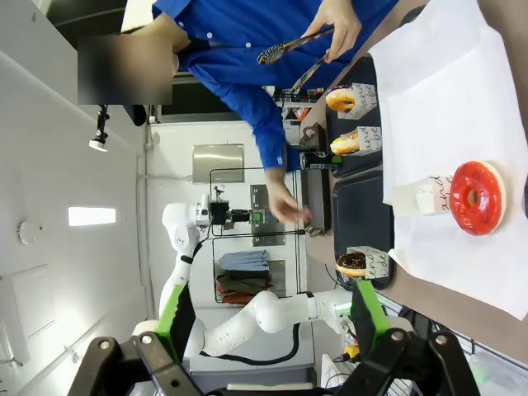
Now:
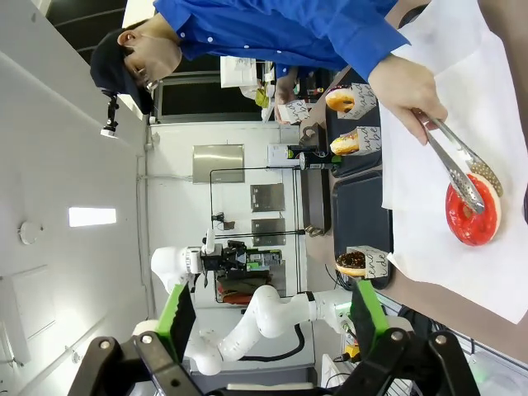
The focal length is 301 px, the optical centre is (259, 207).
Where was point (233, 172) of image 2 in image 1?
[233, 172]
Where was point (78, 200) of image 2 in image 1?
[78, 200]
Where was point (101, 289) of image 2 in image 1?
[101, 289]
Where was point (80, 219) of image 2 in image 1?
[79, 219]
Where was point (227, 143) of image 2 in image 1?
[227, 143]
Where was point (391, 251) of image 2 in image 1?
[392, 247]
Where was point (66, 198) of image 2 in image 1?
[66, 198]
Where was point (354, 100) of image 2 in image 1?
[354, 100]
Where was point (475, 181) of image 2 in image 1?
moved
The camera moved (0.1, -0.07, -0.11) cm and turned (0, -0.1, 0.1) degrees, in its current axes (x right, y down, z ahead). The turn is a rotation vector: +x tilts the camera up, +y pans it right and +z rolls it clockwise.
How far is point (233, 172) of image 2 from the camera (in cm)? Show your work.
Match in image 1: (233, 172)
Lens distortion: small
Without the rotation = (233, 172) rotated by (0, 0.1, -0.1) degrees = (233, 172)
Disparity in x = 233 - 233 = 0 px, too small to triangulate
Depth ≈ 447.2 cm
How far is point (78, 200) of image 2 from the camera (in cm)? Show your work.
Match in image 1: (78, 200)
Lens distortion: too large to triangulate
Depth ≈ 252.5 cm
